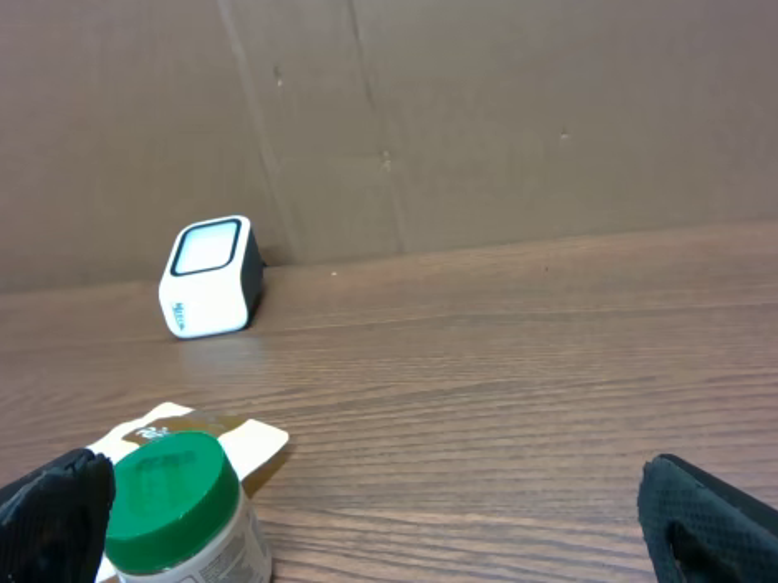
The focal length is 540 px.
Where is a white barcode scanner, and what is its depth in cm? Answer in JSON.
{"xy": [212, 275], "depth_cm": 55.2}
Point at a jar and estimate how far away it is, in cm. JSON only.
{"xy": [182, 527], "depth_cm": 23.3}
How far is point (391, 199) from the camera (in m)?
0.64
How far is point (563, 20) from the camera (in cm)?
51.3
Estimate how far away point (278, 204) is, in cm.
68.0
